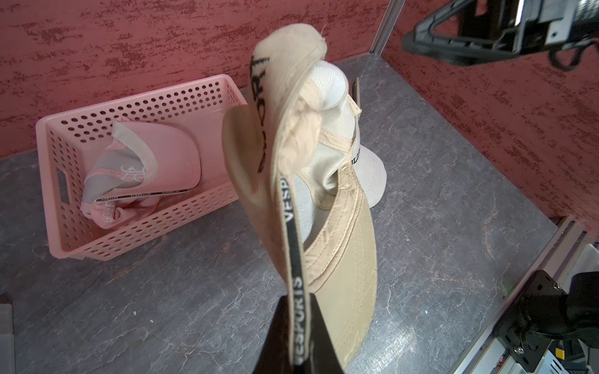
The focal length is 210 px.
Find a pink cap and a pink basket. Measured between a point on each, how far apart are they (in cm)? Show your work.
Pink cap: at (146, 162), depth ≈ 41.4 cm
Pink basket: at (136, 97), depth ≈ 40.8 cm
Offset in the image plane ≈ 11.8 cm
Depth offset = 41.4 - 40.8 = 0.6 cm
Straight-line distance = √(offset in the image plane² + depth offset²) = √(11.8² + 0.6²) = 11.8 cm
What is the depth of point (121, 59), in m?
0.407
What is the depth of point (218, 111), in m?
0.522
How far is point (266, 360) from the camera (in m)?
0.061
